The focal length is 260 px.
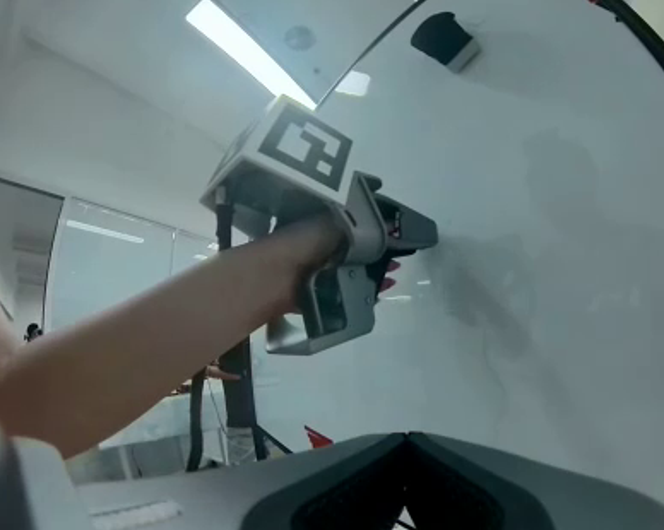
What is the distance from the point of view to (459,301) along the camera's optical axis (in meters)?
0.24

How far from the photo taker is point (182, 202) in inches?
113.35

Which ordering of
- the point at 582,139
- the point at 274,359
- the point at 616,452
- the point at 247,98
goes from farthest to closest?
the point at 247,98 → the point at 274,359 → the point at 582,139 → the point at 616,452

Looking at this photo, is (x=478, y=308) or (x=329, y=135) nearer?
(x=329, y=135)

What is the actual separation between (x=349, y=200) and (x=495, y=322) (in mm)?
169

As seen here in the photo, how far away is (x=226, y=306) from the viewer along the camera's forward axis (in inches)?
5.97

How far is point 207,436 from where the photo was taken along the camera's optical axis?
76.18 inches

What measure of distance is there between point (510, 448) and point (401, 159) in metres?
0.38

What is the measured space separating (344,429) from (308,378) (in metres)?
0.15

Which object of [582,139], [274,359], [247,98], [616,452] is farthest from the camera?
[247,98]

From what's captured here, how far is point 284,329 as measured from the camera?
194 millimetres

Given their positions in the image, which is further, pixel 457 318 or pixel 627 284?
pixel 457 318

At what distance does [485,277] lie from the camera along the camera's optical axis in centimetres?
21.8

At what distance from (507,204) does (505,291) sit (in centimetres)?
8.5

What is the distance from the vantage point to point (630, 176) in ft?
0.37

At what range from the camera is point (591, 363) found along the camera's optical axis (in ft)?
0.40

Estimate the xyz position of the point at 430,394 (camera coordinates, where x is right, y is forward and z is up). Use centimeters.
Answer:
(10.7, 25.3, -14.6)

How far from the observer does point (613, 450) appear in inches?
3.35

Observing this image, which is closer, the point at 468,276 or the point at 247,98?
the point at 468,276

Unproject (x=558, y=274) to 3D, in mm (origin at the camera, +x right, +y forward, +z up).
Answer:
(180, 157, -1)

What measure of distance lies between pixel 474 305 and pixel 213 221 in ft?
10.99

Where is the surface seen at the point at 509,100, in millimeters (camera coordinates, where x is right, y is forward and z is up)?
(173, 216, 187)

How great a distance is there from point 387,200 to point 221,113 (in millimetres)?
3197
